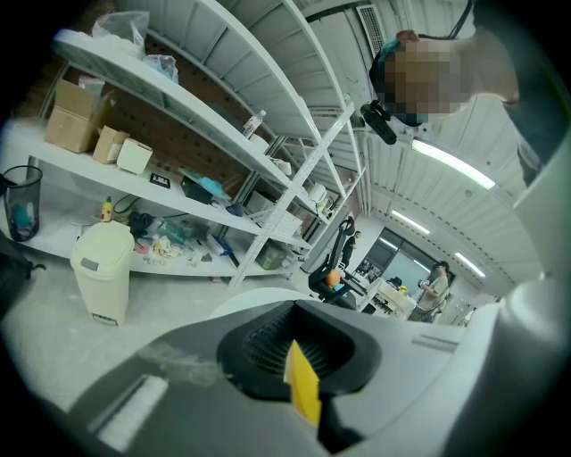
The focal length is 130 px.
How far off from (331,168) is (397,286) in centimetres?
415.2

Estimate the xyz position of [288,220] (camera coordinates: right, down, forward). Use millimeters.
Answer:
(-11, -100, 1158)

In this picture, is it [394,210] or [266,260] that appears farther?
[394,210]

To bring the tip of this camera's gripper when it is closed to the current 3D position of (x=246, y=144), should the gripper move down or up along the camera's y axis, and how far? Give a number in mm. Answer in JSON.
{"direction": "up", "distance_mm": 481}

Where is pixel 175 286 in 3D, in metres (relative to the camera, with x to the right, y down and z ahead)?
(-0.759, 0.361, 0.698)

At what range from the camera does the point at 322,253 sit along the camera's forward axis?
2508mm

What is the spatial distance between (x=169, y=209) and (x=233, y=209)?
0.565 m

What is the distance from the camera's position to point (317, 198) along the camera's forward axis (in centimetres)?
143.4

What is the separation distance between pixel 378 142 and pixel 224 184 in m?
2.645

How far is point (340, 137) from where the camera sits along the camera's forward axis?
122.8cm

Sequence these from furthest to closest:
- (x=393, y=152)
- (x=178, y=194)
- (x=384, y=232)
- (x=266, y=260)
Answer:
(x=384, y=232) > (x=393, y=152) > (x=266, y=260) > (x=178, y=194)

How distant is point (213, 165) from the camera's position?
1.031 metres

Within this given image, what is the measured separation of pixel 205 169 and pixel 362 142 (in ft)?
7.404

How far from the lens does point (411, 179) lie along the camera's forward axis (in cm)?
213.6

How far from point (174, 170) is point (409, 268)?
20.775 feet

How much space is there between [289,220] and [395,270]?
5.071m

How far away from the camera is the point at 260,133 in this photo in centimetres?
113.3

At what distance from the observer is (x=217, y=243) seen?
40.72 inches

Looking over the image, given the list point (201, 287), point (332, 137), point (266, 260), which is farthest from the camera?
point (266, 260)

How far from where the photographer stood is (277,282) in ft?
5.245

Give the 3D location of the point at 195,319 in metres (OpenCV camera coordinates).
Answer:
(-0.563, 0.530, 0.624)

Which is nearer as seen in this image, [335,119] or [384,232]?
[335,119]

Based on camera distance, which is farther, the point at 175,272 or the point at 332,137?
the point at 332,137

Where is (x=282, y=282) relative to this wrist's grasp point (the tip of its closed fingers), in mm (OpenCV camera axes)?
(-105, 599, 1551)

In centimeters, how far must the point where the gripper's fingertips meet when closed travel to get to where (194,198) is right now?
75.0

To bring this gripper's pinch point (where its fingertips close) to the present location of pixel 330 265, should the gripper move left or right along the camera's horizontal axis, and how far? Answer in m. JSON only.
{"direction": "right", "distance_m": 0.355}

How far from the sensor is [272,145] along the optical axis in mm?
1224
